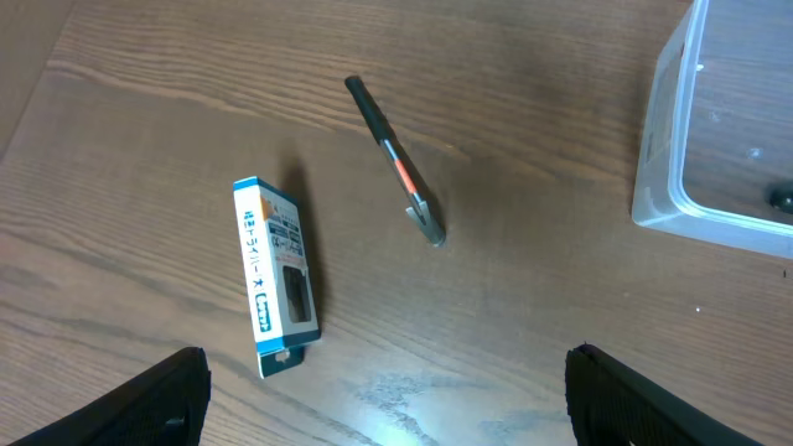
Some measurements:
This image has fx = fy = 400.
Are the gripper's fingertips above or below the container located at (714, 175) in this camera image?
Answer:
Below
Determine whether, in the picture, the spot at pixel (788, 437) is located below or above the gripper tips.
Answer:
Below
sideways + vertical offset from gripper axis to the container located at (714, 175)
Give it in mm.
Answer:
263 mm to the right and 38 mm down
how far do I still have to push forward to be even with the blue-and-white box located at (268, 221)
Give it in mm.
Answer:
Around 207 mm
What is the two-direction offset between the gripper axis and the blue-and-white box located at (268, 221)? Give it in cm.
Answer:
10.0 cm to the left and 6.2 cm down
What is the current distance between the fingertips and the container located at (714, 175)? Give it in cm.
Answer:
Around 36.3 cm
